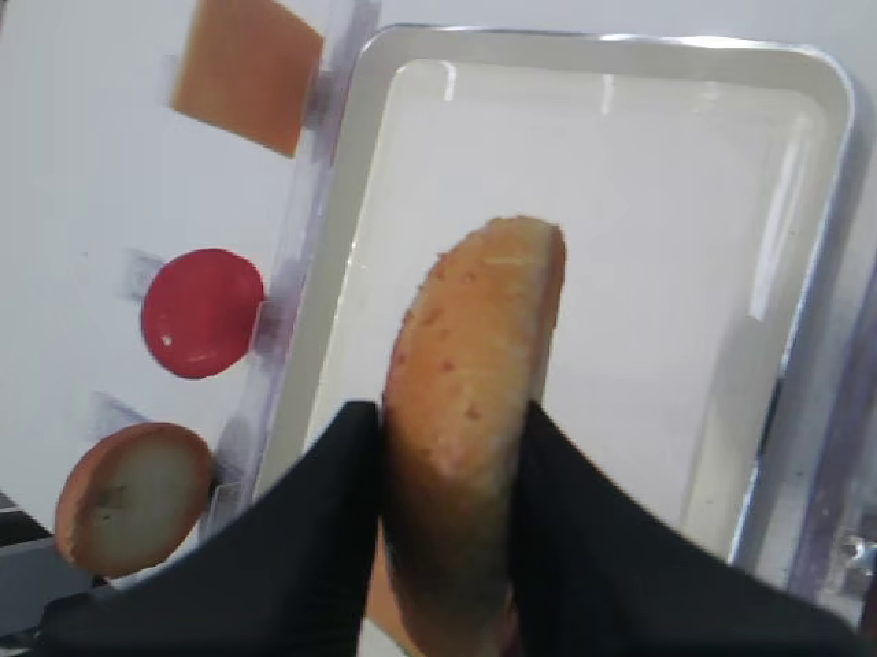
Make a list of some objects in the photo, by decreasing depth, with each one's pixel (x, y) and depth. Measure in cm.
white tray: [103, 182], 53.9 cm
brown oval object: [128, 504], 38.8 cm
red round object: [199, 312], 38.6 cm
orange block: [250, 67], 38.4 cm
white tray: [689, 184], 31.0 cm
brown oval object: [470, 353], 10.4 cm

